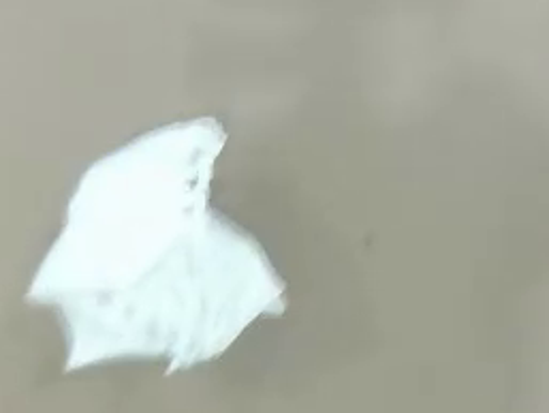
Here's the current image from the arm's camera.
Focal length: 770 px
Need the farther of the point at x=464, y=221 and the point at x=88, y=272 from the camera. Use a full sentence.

Checking the point at x=464, y=221 against the point at x=88, y=272, the farther from the camera turns out to be the point at x=464, y=221.

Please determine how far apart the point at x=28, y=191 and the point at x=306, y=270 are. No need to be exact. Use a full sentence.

Between the point at x=28, y=191 and the point at x=306, y=270, the distance is 10 centimeters.

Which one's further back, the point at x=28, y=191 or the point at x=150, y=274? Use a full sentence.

Between the point at x=28, y=191 and the point at x=150, y=274, the object deeper in the scene is the point at x=28, y=191.

